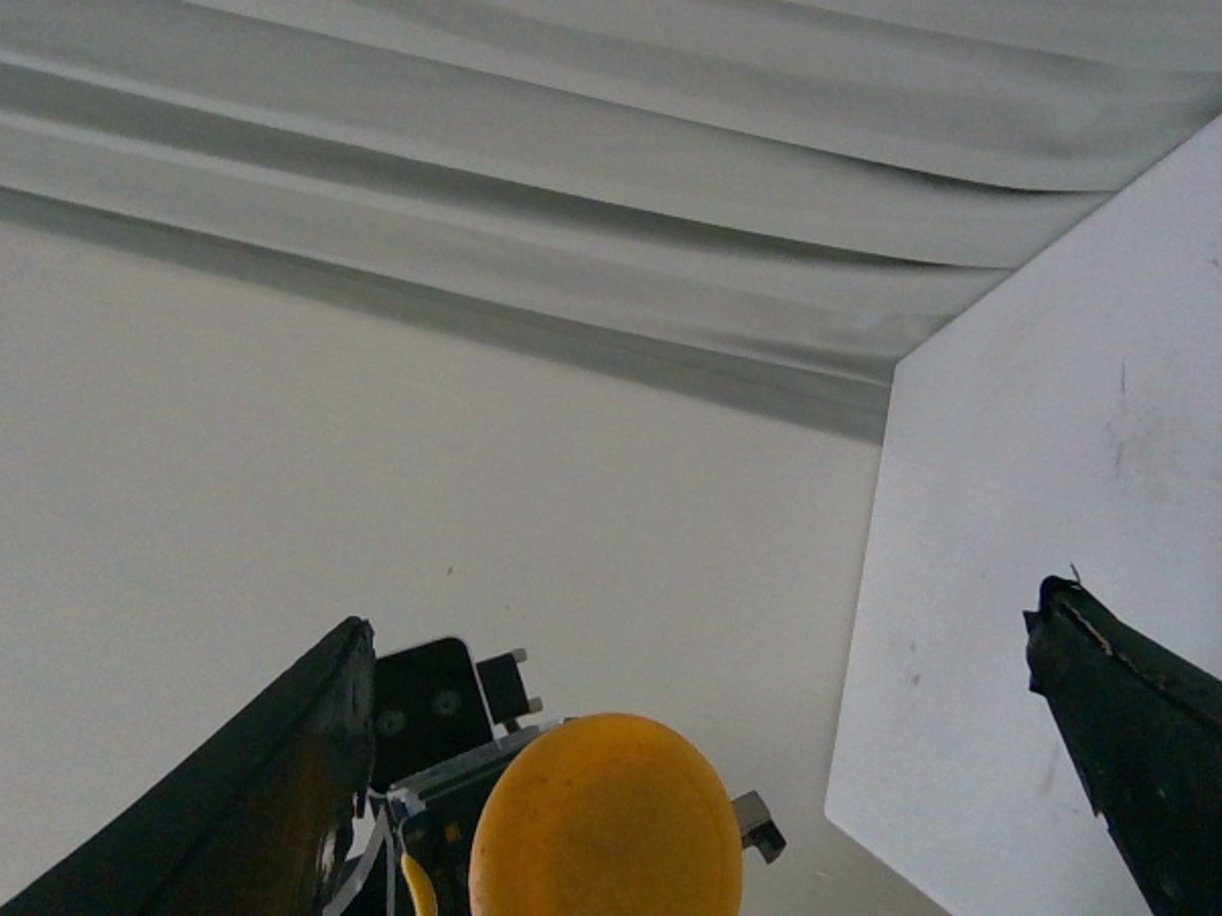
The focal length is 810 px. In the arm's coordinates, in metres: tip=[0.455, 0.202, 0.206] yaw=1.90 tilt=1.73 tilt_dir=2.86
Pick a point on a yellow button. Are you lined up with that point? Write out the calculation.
Yellow button: pixel (611, 815)
Going straight down, the gripper lands: right of the image
Gap right in the image ≈ -0.027 m
Gap up in the image ≈ 0.007 m
Image right, in the arm's axes = (cos(yaw), sin(yaw)) = (cos(1.90), sin(1.90)) = (-0.323, 0.946)
Image up, in the arm's axes = (-sin(yaw), cos(yaw)) = (-0.946, -0.323)
Move = gap right × image right + gap up × image up = -0.027 × (-0.323, 0.946) + 0.007 × (-0.946, -0.323) = (0.002, -0.028) m
Goal = tip + move = (0.455, 0.202) + (0.002, -0.028) = (0.457, 0.174) m
Distance to move = √(0.002² + (-0.028)²) = 0.028 m
Lined up (within 0.02 m)? 0.028 ≥ 0.02, so no
